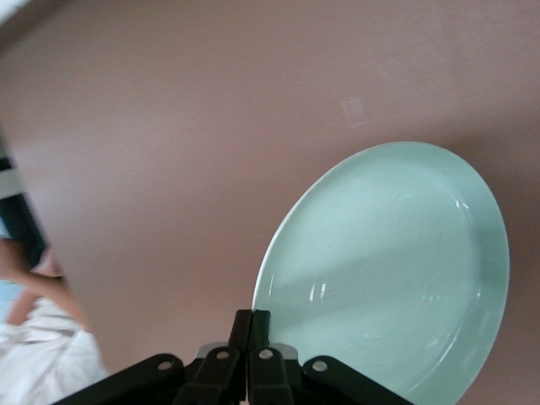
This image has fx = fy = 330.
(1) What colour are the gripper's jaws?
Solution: Black
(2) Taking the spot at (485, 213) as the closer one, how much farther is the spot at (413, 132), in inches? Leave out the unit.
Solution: 4.6
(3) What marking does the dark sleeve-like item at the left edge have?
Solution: A pale band
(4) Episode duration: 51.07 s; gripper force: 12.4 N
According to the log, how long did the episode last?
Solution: The episode lasted 51.07 s.
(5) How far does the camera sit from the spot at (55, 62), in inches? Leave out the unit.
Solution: 19.3
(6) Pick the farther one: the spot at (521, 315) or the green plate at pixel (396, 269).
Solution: spot at (521, 315)
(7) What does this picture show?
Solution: A black gripper holds a pale green plate in front of a plain pinkish-brown surface, with part of a person blurred at the left.
